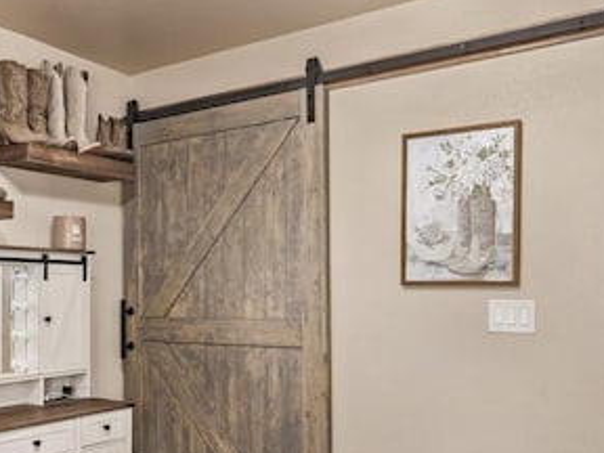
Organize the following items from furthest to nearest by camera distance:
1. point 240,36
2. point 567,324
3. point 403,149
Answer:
point 240,36 > point 403,149 > point 567,324

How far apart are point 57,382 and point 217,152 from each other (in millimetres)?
1446

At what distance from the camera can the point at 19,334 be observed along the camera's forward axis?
10.5ft

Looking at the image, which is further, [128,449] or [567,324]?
[128,449]

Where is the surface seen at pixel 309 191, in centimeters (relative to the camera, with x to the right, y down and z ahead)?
(4, -15, 305)

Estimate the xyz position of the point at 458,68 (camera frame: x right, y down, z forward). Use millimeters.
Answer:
(655, -646, 2734)

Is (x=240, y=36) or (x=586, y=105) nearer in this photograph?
(x=586, y=105)

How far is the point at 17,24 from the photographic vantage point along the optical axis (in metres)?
3.31

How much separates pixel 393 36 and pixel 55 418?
7.43ft

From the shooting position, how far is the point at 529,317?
8.05ft

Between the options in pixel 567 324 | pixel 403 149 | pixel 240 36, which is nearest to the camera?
pixel 567 324

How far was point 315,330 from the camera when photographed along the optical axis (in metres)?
2.96

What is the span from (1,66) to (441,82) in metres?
2.03

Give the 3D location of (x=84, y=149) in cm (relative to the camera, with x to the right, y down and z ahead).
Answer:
(-107, -37, 339)

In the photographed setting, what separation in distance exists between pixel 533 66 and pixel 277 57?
1.29m

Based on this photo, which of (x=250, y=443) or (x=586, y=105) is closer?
(x=586, y=105)

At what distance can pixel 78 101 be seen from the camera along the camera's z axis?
11.3 feet

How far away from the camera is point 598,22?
2.38 metres

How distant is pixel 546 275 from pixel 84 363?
2336 millimetres

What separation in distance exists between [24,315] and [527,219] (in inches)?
93.5

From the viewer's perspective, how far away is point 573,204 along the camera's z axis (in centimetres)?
240

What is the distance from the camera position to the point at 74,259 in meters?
3.40

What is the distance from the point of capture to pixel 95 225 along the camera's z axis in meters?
3.73
